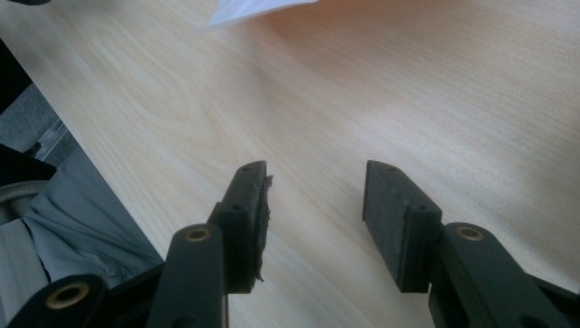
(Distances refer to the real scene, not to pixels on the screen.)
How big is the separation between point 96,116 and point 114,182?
0.173 ft

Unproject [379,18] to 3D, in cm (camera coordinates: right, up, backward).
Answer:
(4.3, 7.0, -14.2)

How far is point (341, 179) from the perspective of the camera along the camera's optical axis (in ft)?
0.42

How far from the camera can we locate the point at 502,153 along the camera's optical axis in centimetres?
10.8

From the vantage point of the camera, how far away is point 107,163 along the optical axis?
18.1cm

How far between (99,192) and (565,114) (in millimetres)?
313

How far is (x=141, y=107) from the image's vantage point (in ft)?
0.60

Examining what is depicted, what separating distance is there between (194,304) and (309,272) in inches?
3.12

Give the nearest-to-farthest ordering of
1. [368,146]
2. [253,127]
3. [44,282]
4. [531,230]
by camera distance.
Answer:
[531,230] < [368,146] < [253,127] < [44,282]

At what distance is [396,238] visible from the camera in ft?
0.25

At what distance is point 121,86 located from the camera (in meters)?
0.20

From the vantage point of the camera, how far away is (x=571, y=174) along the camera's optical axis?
0.327 feet

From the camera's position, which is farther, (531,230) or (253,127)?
(253,127)

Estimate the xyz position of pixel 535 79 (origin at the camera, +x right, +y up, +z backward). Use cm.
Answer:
(9.3, 3.2, -11.1)

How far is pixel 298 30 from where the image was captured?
0.515 ft

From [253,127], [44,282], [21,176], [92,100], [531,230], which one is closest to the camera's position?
[531,230]

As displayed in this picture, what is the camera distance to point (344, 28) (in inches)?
5.79

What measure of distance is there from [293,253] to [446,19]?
122 mm

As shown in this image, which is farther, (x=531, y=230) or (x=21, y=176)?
(x=21, y=176)

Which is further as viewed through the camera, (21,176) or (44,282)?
(21,176)

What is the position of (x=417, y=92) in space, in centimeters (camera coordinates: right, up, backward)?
(5.5, 3.1, -12.6)

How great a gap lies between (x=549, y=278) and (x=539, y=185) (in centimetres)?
3.0
